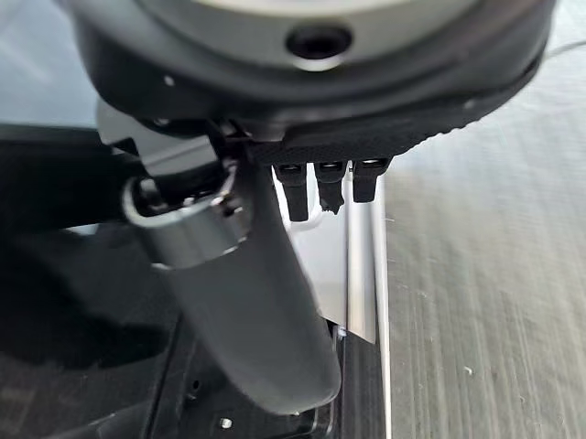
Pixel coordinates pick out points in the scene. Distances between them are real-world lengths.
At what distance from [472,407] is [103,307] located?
0.559m

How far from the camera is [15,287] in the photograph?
0.069 meters

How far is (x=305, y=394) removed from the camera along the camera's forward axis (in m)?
0.099

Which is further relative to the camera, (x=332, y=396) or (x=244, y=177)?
(x=332, y=396)

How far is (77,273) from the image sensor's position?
8.7 centimetres

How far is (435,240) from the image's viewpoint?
0.555 metres

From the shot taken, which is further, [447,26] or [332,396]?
[332,396]

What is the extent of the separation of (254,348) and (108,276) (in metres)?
0.056

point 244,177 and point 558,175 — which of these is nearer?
point 244,177

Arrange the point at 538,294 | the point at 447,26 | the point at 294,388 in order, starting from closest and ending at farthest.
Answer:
the point at 447,26 < the point at 294,388 < the point at 538,294

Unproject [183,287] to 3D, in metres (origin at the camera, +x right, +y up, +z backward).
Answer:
(-0.025, -0.014, -0.063)

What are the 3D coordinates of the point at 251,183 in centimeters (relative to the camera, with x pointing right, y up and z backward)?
(-1.0, 1.0, -6.5)

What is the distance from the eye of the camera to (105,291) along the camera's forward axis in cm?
9.5

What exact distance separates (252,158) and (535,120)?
777 mm

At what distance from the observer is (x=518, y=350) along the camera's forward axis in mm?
453

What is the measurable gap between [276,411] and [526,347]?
1.771ft

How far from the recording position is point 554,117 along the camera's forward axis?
581mm

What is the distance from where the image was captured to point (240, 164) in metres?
0.062

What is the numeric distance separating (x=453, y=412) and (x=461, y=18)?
1.865 ft

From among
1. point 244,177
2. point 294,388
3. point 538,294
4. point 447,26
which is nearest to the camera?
point 447,26

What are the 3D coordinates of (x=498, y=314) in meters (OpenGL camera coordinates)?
(0.358, -0.151, -0.480)

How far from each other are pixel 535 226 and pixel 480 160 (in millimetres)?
169

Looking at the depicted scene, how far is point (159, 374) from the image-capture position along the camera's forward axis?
0.100 metres
